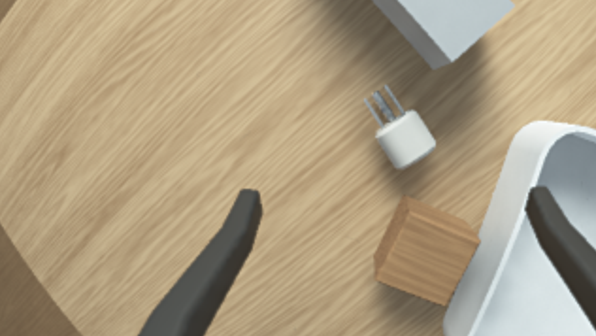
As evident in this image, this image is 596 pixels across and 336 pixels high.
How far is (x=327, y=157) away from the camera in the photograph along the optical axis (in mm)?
247

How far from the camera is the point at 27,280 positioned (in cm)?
131.4

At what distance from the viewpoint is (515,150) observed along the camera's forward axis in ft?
0.71

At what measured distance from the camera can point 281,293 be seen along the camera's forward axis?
0.27 meters

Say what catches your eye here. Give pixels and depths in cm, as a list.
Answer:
- plug (402, 133): 21.1 cm
- cube (425, 252): 20.6 cm

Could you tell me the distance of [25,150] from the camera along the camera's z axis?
282 mm

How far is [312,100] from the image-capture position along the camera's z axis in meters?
0.24

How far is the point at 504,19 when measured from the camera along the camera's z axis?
8.57 inches
